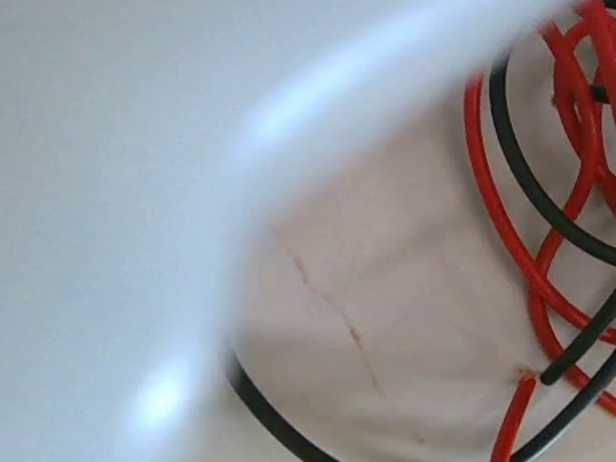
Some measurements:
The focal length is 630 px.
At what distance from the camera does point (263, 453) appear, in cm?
10.9 centimetres.

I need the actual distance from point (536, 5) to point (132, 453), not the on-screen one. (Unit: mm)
124 millimetres.

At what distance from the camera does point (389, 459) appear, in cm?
11.3 centimetres.

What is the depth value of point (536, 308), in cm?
12.3 centimetres.

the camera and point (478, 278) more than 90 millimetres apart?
Yes.

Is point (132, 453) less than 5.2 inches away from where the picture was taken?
Yes.

